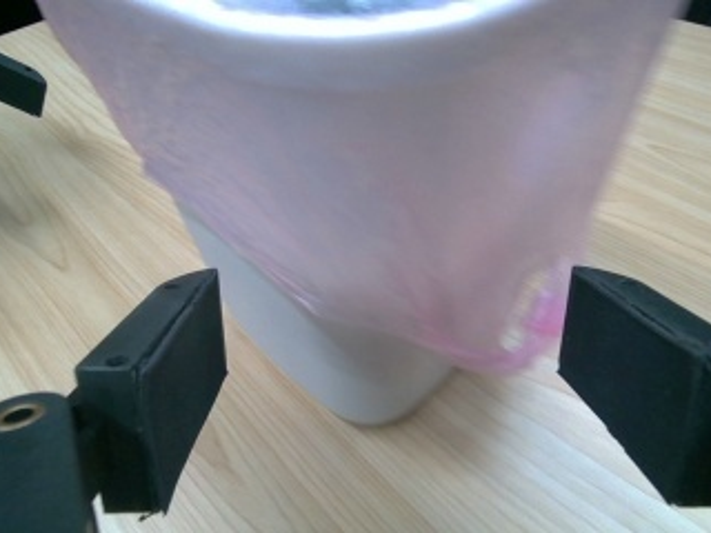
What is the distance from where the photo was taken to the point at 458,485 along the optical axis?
0.173 meters

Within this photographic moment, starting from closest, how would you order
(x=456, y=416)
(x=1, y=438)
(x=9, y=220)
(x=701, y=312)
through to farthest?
(x=1, y=438), (x=456, y=416), (x=701, y=312), (x=9, y=220)

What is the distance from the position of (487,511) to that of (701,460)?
0.371 ft

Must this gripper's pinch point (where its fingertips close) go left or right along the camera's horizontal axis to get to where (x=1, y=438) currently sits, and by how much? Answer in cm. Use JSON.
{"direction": "left", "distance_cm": 4.9}

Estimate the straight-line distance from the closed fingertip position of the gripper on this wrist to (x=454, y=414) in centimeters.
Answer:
9.7

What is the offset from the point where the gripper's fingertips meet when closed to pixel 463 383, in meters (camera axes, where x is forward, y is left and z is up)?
(0.086, -0.036, -0.039)

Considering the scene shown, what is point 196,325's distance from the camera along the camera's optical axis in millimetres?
82

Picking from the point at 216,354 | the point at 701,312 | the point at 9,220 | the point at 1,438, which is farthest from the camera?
the point at 9,220

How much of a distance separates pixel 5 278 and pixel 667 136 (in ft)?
1.270

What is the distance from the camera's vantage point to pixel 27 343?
0.219 metres

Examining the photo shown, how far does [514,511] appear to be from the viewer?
16.7cm

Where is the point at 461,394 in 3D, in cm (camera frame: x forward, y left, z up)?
(19.5, -4.3, -5.2)

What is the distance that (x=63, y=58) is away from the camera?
0.397 m

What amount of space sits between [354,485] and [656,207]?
214mm

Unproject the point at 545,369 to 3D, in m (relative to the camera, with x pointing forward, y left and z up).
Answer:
(0.200, -0.079, -0.043)

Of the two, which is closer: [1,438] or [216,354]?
[1,438]

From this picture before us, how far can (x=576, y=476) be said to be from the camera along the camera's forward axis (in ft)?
0.569

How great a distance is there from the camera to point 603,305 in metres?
0.087

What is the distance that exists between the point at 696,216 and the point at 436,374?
0.575ft

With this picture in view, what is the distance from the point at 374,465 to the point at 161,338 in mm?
130

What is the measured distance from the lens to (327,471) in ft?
0.583

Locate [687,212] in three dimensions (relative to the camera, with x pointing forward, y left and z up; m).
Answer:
(0.256, -0.177, 0.029)

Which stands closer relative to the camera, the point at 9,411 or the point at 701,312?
the point at 9,411

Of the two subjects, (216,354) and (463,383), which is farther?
(463,383)

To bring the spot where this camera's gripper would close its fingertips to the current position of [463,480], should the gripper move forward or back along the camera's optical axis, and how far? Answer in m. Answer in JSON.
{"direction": "forward", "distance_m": 0.061}

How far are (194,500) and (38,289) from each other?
14.1 cm

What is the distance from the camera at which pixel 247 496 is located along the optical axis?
173mm
